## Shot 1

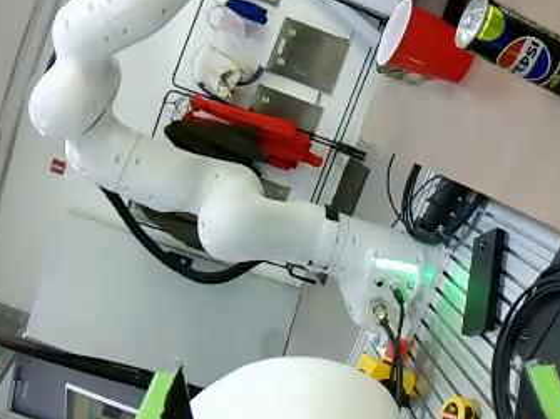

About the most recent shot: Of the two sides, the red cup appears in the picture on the right.
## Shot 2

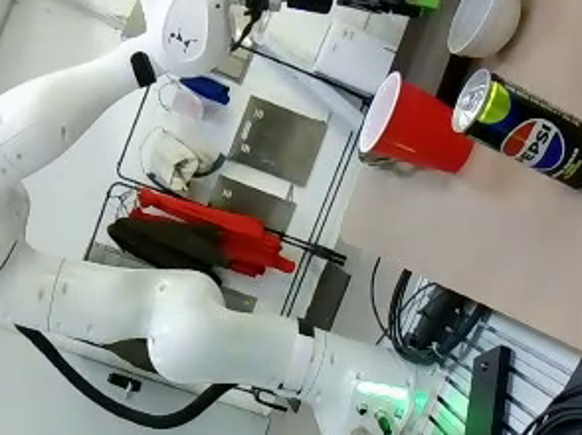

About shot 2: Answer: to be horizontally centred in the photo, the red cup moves left.
